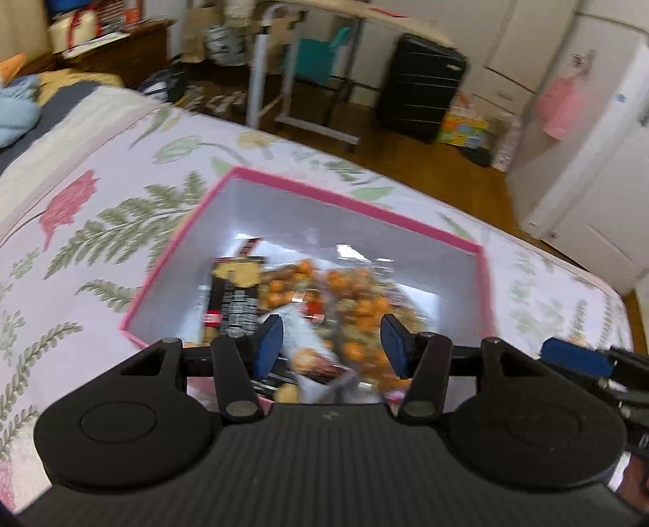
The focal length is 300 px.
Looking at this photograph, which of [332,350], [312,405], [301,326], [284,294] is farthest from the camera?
[284,294]

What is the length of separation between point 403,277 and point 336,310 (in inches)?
4.88

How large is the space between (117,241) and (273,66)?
1271mm

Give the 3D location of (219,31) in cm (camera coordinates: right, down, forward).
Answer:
(-54.5, -110.1, 114.9)

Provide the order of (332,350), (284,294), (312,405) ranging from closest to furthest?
(312,405) → (332,350) → (284,294)

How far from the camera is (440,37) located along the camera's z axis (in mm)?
644

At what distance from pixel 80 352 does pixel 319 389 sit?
26.6cm

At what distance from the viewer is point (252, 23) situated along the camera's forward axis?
1082 mm

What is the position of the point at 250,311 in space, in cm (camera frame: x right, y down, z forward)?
(-7.4, 5.7, 28.0)

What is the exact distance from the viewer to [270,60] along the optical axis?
1227mm

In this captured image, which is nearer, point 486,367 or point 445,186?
point 486,367

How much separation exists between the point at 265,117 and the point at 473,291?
1219mm

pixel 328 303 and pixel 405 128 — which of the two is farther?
pixel 405 128

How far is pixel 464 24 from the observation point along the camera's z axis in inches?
44.17

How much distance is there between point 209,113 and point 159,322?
1314 mm

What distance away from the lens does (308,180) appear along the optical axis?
1.550ft

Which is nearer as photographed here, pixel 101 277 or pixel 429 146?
pixel 101 277

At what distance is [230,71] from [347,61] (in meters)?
0.642

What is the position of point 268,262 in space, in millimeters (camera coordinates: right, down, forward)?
(-73, 13, 367)

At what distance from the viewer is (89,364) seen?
23.5 cm

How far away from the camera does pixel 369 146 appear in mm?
1380

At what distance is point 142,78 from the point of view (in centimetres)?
86.1

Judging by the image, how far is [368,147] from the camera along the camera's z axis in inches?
53.74
